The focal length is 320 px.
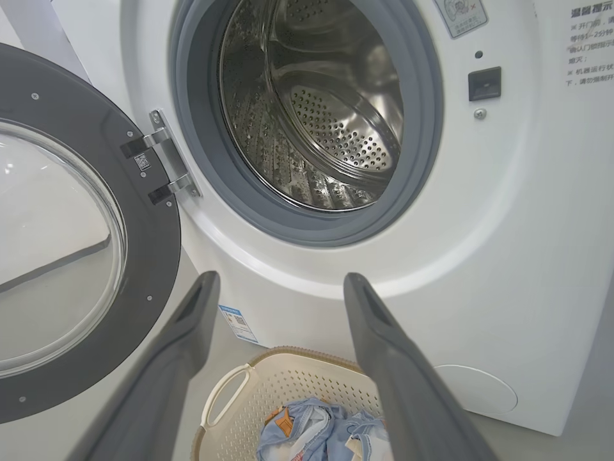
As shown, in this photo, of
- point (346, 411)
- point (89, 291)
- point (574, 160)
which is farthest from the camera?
point (346, 411)

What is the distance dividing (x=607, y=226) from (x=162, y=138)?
0.496 m

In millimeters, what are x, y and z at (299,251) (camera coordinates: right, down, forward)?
(-13, 32, 465)

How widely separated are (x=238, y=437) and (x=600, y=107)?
1.774ft

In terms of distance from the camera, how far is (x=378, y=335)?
0.253 ft

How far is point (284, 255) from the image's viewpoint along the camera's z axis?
48.3 centimetres

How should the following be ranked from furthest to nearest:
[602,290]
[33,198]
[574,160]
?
[33,198] → [602,290] → [574,160]

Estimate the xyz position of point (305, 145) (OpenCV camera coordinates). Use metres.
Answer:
(-0.007, -0.201, 0.768)

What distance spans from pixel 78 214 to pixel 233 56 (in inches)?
12.73

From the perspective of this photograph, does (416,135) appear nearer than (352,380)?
Yes

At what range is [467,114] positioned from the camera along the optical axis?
0.278m

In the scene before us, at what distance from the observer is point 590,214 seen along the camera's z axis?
0.847 ft

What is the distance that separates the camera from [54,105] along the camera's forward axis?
14.10 inches

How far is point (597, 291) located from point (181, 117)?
48.7cm

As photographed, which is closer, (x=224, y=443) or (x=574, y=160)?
(x=574, y=160)

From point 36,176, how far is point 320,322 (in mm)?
446

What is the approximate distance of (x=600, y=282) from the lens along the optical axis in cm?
28.0

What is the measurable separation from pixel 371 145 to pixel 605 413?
1.865ft

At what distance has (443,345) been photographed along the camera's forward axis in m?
0.406

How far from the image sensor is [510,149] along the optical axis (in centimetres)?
27.4

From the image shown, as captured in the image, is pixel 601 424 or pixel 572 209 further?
pixel 601 424

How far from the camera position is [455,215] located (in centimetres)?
32.7

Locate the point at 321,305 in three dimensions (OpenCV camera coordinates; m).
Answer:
(0.021, 0.114, 0.478)
